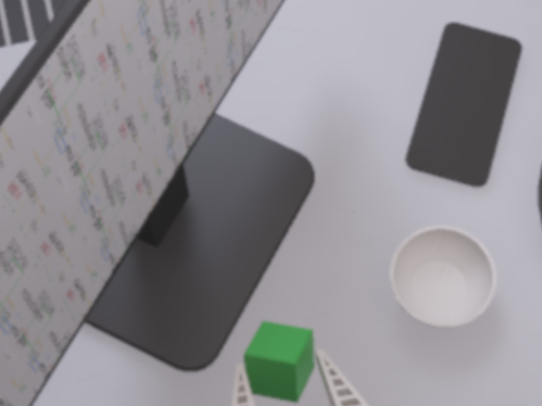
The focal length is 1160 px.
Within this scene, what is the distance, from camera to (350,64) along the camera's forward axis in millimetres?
1081

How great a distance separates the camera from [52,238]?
733 mm

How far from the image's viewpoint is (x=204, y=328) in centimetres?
97.5

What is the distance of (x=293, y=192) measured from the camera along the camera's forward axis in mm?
1021

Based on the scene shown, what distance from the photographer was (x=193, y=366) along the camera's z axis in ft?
3.158

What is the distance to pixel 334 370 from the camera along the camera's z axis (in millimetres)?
777

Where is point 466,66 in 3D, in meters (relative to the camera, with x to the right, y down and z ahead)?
(0.183, -0.128, 1.070)

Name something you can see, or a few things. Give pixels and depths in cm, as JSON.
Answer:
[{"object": "phone", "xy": [464, 105], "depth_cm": 105.4}]

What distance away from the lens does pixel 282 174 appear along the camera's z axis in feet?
3.372

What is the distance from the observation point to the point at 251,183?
1025 millimetres

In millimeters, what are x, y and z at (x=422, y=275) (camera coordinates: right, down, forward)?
(131, 63, 996)
